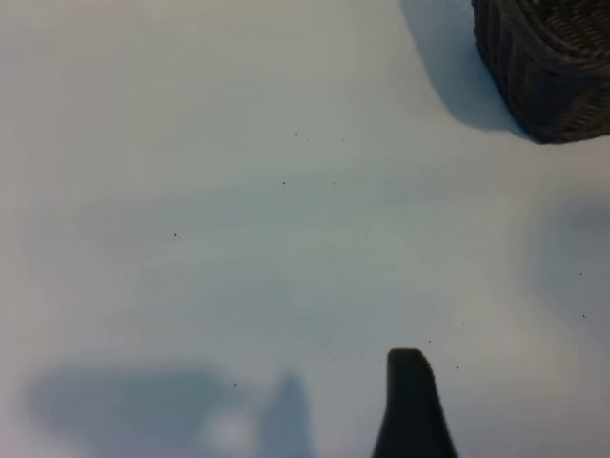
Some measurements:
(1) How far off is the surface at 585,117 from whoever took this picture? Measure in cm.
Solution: Estimated at 35.5 cm.
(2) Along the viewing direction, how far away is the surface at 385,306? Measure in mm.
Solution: About 329 mm.
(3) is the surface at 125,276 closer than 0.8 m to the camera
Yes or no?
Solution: yes
